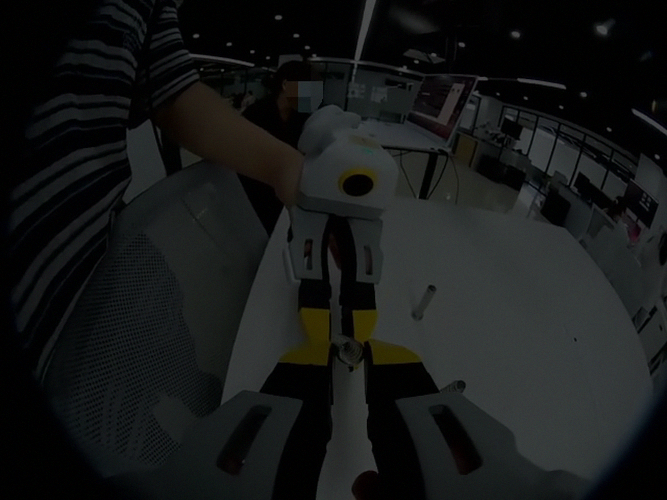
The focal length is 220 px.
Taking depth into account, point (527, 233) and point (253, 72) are 5.58 m apart.
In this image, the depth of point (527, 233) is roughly 0.53 m.
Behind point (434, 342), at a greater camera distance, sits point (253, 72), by 3.28 m.
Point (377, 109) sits 4.51 m from the camera.
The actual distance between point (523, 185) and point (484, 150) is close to 1.25 m.
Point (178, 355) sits 0.17 m from the camera.
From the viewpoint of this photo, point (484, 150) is 3.80 m away.
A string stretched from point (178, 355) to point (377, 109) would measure 5.61 m.
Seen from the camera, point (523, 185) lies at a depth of 3.62 m.
